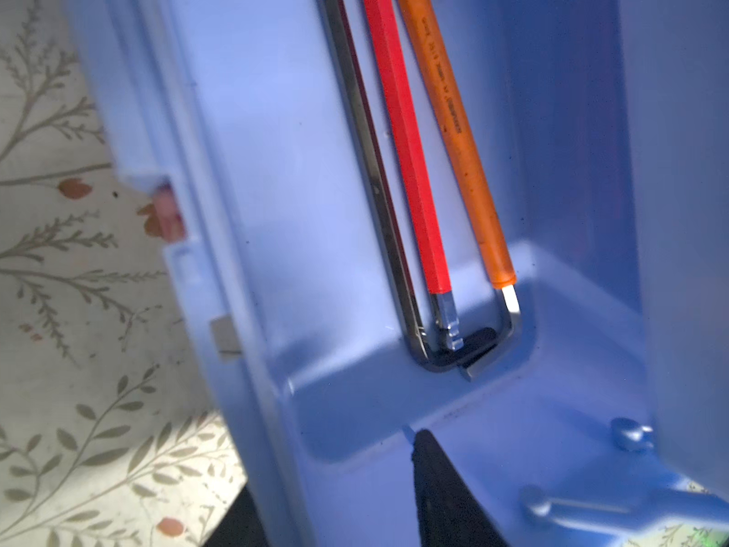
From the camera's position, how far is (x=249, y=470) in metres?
0.060

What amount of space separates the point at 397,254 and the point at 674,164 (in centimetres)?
8.0

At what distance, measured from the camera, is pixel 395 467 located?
0.123 metres

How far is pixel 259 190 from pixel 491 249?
9.9 cm

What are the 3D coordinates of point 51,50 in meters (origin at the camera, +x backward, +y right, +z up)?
(-0.089, -0.094, 0.063)

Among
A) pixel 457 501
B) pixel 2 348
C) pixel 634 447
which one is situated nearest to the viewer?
pixel 457 501

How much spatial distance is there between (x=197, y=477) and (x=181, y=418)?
0.023 meters

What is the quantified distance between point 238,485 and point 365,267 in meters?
0.095

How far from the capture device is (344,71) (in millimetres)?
113

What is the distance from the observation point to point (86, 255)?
96mm

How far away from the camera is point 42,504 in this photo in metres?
0.096

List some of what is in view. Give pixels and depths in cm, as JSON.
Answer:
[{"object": "box", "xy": [268, 189], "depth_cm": 10.9}]

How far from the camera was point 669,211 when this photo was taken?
3.34 inches

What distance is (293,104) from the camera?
4.28 inches

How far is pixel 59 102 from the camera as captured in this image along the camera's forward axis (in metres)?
0.090

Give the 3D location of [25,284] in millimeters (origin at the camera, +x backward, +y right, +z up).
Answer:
(-90, -105, -3)

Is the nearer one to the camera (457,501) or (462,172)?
(457,501)

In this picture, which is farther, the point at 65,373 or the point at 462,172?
the point at 462,172
